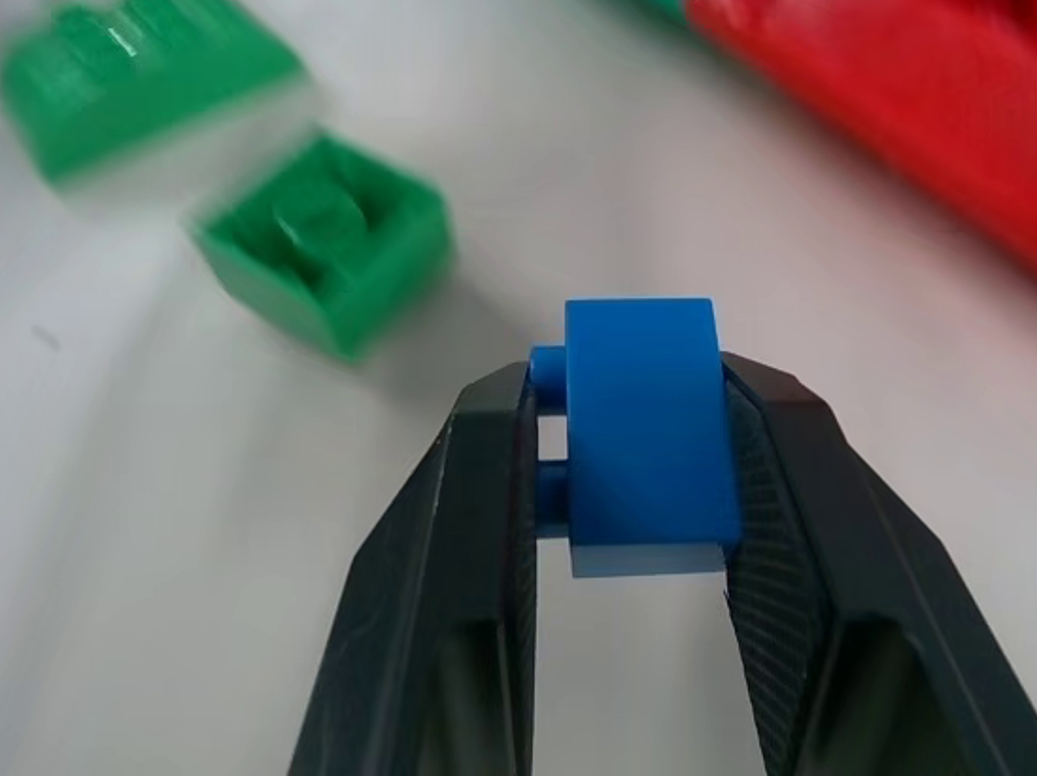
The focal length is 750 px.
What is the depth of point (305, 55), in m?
0.198
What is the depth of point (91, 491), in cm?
13.2
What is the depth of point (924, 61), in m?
0.137
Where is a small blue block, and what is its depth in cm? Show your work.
Pixel: (641, 442)
Edge pixels: (646, 299), (656, 572)
Size in the image = sqrt((656 - 646)^2 + (572 - 299)^2) = 273 px
Real size ≈ 3.2 cm
Depth = focal length * real size / size in the image = 750 * 3.2 / 273 = 8.8 cm
